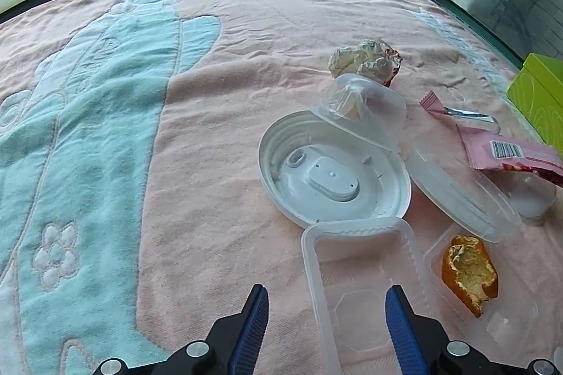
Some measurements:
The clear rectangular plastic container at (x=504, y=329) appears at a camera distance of 16.9 centimetres.
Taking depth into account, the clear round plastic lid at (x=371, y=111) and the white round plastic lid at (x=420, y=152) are 7.8 centimetres apart.
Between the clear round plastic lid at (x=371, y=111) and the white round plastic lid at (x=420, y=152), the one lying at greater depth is the white round plastic lid.
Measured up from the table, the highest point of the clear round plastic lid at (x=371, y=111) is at 4.8 centimetres.
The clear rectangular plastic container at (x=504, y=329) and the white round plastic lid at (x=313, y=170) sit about 16.7 centimetres from each other.
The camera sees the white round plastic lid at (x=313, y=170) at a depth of 18.5 centimetres.
